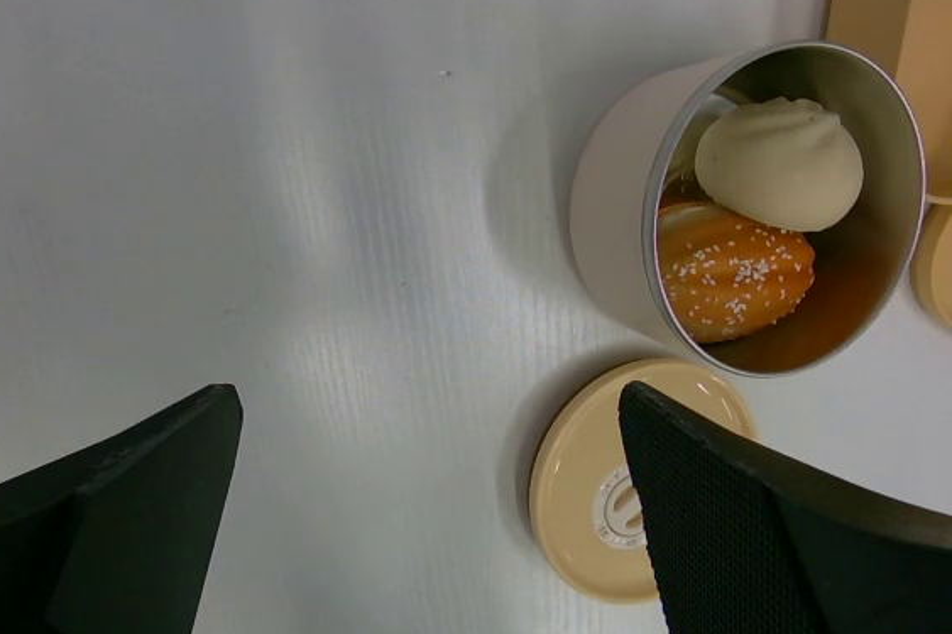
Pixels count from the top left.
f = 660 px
In the real world, how wide is the white ball near (778, 163)? Answer: approx. 6.0cm
How far does the white ball near (778, 163) lie from the point of view of this shot? Answer: approx. 23.2cm
In three-dimensional space, how far apart are the white ball near (778, 163) and the steel tin near (614, 232)? Answer: approx. 6.3cm
